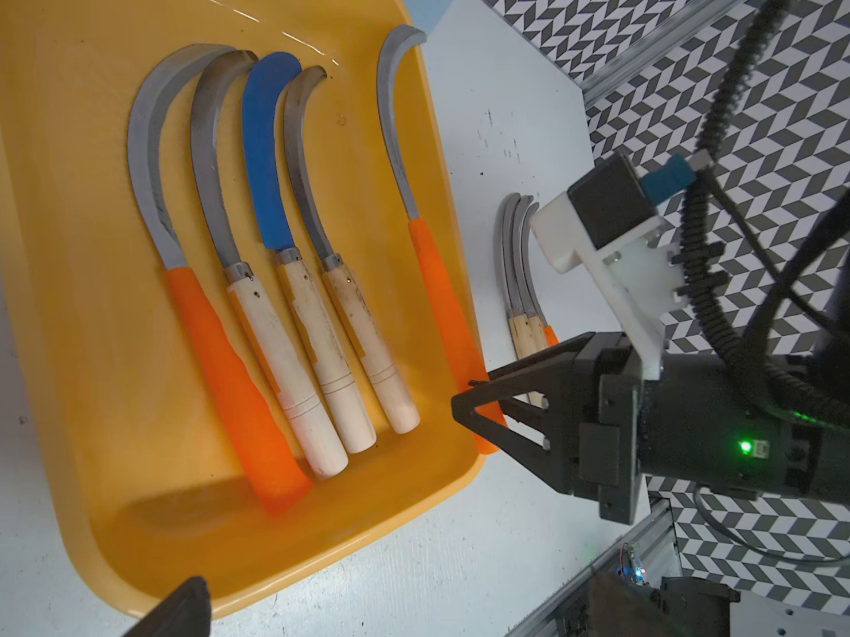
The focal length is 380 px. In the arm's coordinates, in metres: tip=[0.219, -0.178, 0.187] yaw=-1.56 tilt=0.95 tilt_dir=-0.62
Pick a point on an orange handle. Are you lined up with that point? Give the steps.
Orange handle: pixel (259, 442)
Going straight down, the gripper lands at: (189, 514)
Error right in the image ≈ 0.030 m
Error up in the image ≈ 0.037 m
Image right, in the arm's axes = (cos(yaw), sin(yaw)) = (cos(-1.56), sin(-1.56)) = (0.011, -1.000)
Image up, in the arm's axes = (-sin(yaw), cos(yaw)) = (1.000, 0.011)
Move = error right × image right + error up × image up = 0.030 × (0.011, -1.000) + 0.037 × (1.000, 0.011) = (0.037, -0.030) m
Goal = tip + move = (0.219, -0.178) + (0.037, -0.030) = (0.256, -0.208) m
Distance to move = √(0.037² + (-0.030)²) = 0.048 m
Lined up (within 0.02 m)? 0.048 ≥ 0.02, so no
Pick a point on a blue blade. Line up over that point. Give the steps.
Blue blade: pixel (270, 75)
Going straight down, the gripper lands at: (189, 514)
Error right in the image ≈ 0.017 m
Error up in the image ≈ 0.277 m
Image right, in the arm's axes = (cos(yaw), sin(yaw)) = (cos(-1.56), sin(-1.56)) = (0.011, -1.000)
Image up, in the arm's axes = (-sin(yaw), cos(yaw)) = (1.000, 0.011)
Move = error right × image right + error up × image up = 0.017 × (0.011, -1.000) + 0.277 × (1.000, 0.011) = (0.277, -0.014) m
Goal = tip + move = (0.219, -0.178) + (0.277, -0.014) = (0.496, -0.192) m
Distance to move = √(0.277² + (-0.014)²) = 0.277 m
Already lined up (within 0.02 m)? 0.277 ≥ 0.02, so no
